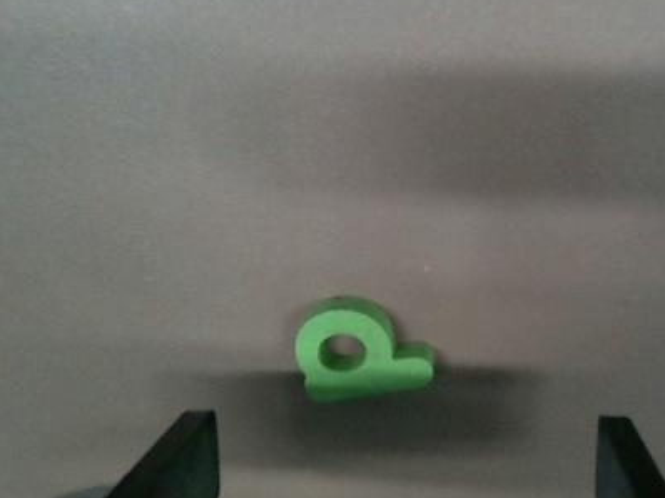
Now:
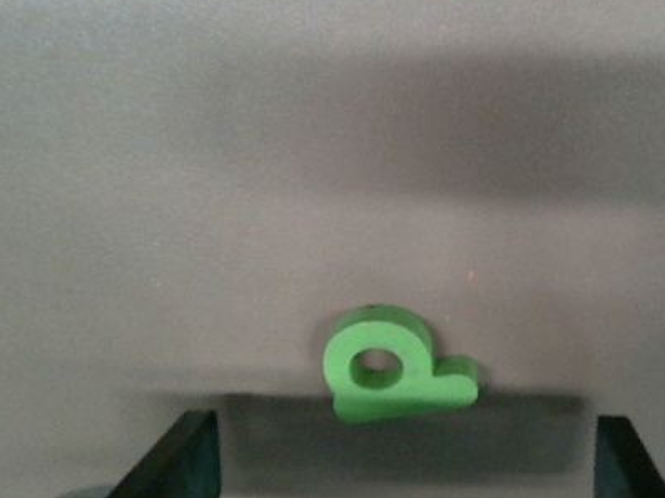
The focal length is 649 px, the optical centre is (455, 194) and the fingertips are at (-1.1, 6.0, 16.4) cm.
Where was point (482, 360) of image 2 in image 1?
[438, 345]
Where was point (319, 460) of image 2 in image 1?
[294, 435]
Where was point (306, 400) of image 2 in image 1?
[280, 380]
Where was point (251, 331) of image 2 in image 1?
[232, 319]
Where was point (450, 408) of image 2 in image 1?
[409, 387]
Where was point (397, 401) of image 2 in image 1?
[361, 381]
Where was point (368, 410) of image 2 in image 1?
[336, 390]
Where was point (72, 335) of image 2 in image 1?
[72, 325]
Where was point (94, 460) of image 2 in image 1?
[94, 438]
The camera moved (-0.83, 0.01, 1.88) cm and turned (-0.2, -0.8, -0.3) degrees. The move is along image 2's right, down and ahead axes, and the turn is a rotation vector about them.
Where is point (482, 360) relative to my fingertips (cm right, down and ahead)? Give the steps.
In image 1: (438, 345)
Lens distortion: small
Without the rotation = (438, 345) rotated by (0.2, 0.8, 0.3) degrees = (446, 343)
Disparity in x = 446 - 482 = -36 px
Pixels from centre = 446 - 455 = -9 px
Depth = (focal length × move right - pixels from centre × move ahead) / disparity = (649 × (-0.83) - (-9) × 1.88) / (-36) = (-538.67 - (-16.92)) / (-36) = -521.75 / (-36) = 14.5 cm
Right of the camera = (x - centre x) × depth / focal length = (482 - 455) × 14.5 / 649 = 0.6 cm
Down from the camera = (y - centre y) × depth / focal length = (360 - 194) × 14.5 / 649 = 3.7 cm
From the fingertips = (right, down, depth) - fingertips = (0.6, 3.7, 14.5) - (-1.1, 6.0, 16.4) = (1.7, -2.3, -1.9) cm
Between the fingers? no
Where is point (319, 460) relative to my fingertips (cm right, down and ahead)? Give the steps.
In image 1: (294, 435)
Lens distortion: small
Without the rotation = (294, 435) rotated by (0.2, 0.8, 0.3) degrees = (303, 431)
Disparity in y = 431 - 460 = -29 px
Pixels from centre = 431 - 194 = 237 px
Depth = (focal length × move down - pixels from centre × move ahead) / disparity = (649 × 0.01 - 237 × 1.88) / (-29) = (6.49 - 445.56) / (-29) = -439.07 / (-29) = 15.1 cm
Right of the camera = (x - centre x) × depth / focal length = (319 - 455) × 15.1 / 649 = -3.2 cm
Down from the camera = (y - centre y) × depth / focal length = (460 - 194) × 15.1 / 649 = 6.2 cm
From the fingertips = (right, down, depth) - fingertips = (-3.2, 6.2, 15.1) - (-1.1, 6.0, 16.4) = (-2.1, 0.2, -1.3) cm
Between the fingers? maybe
